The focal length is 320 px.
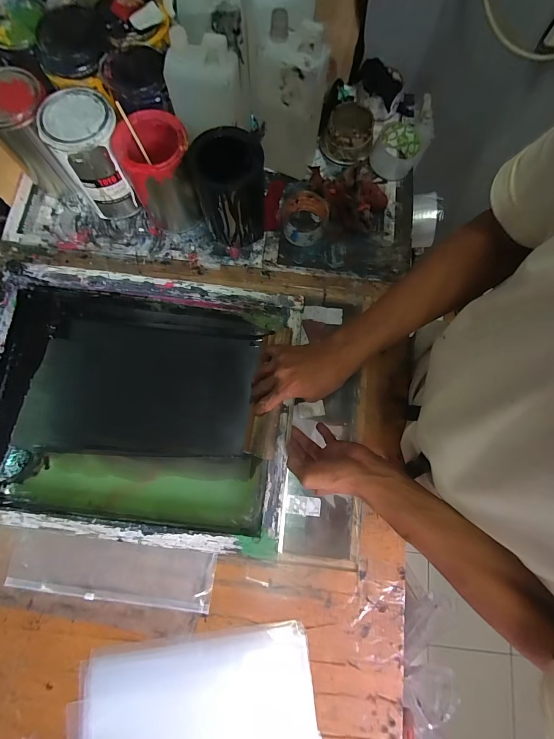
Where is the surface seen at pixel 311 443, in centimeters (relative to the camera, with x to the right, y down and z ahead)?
(5.4, 11.5, 49.5)

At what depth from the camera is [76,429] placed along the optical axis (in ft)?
1.642

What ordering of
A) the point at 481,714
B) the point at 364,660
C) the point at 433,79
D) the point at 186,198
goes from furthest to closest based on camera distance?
the point at 481,714, the point at 433,79, the point at 186,198, the point at 364,660

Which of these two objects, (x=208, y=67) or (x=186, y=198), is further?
(x=186, y=198)

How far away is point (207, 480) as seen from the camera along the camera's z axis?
50.2 centimetres

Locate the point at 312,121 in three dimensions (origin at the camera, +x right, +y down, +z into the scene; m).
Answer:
(0.057, -0.392, 0.506)

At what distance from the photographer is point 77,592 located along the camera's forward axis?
18.15 inches

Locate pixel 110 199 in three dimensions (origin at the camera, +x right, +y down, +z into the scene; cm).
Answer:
(-28.1, -28.7, 54.0)

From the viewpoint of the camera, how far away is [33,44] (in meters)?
0.479

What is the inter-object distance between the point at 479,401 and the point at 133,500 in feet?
1.571

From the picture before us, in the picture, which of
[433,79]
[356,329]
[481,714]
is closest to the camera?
[356,329]

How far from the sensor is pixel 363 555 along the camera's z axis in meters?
0.484

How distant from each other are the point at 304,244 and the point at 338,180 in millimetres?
127

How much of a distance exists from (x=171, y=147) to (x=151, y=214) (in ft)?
0.374

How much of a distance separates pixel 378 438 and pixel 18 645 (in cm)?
59.7

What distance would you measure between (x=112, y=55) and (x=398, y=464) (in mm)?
751

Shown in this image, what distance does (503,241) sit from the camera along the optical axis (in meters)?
0.359

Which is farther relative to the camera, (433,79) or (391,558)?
(433,79)

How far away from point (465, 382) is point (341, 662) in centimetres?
43.8

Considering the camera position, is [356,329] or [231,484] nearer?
[356,329]

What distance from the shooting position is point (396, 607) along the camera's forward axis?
468 mm

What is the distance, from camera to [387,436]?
0.523 meters

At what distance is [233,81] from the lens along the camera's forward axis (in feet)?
1.416
